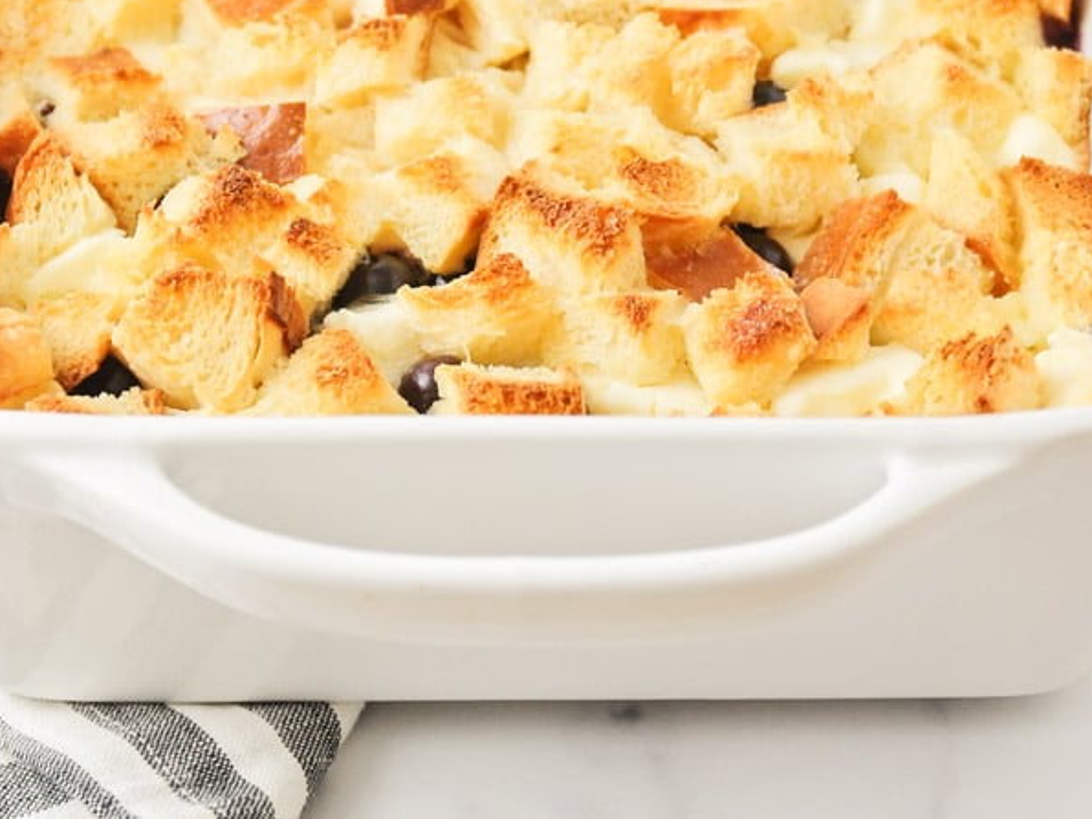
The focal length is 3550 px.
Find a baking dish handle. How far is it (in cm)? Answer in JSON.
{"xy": [486, 579], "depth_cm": 54.8}
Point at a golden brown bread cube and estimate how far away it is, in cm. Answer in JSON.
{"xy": [206, 336], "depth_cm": 61.1}
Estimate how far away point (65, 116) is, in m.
0.666
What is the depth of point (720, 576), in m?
0.546
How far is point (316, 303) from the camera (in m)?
0.626
